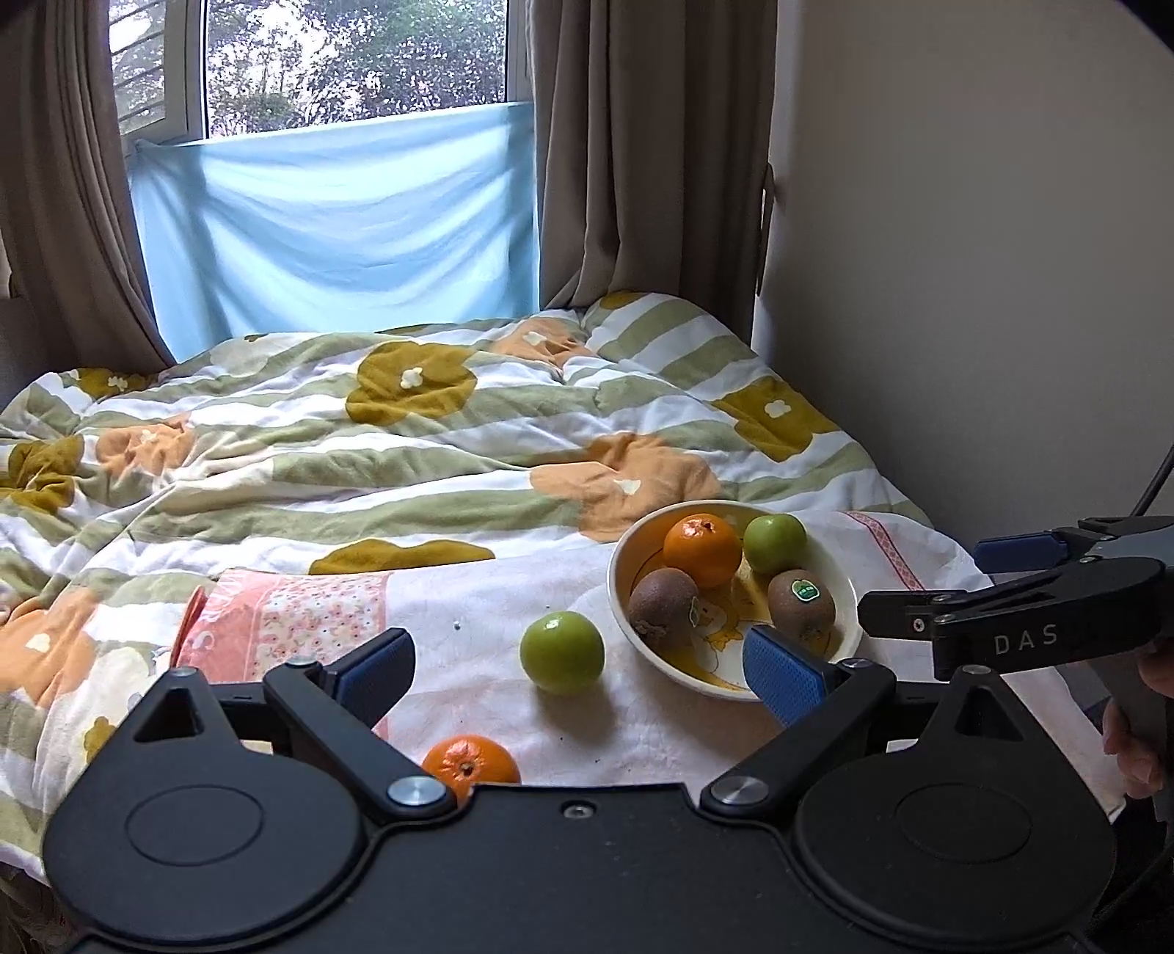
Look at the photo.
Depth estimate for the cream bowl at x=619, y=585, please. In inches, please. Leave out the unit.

15.9

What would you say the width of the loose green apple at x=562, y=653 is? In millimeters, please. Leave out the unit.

56

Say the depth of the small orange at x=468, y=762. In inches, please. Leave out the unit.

10.8

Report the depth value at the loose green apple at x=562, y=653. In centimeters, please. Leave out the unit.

34.1

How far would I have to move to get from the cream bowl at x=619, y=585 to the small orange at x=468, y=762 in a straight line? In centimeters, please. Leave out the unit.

17.9

